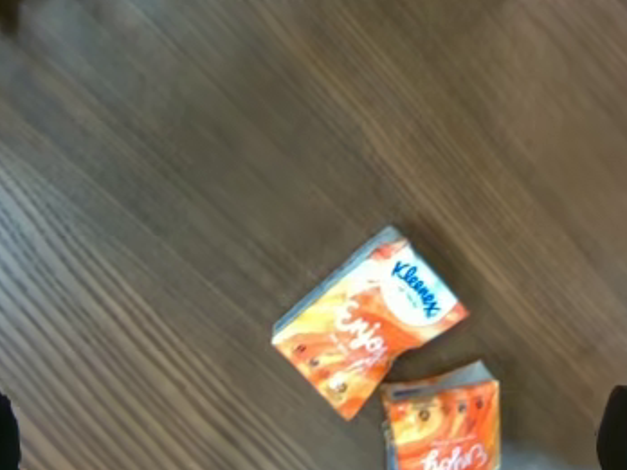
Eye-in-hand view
Could you tell me the width of the snack bag near x=377, y=310? In mm, please. Number only.
Answer: 44
Checking: how far is the snack bag near x=377, y=310 from my camera right now? In mm, please. Number only.
Answer: 247
What's the span of the snack bag near x=377, y=310 along its longest direction? In mm, please. Number only.
Answer: 71
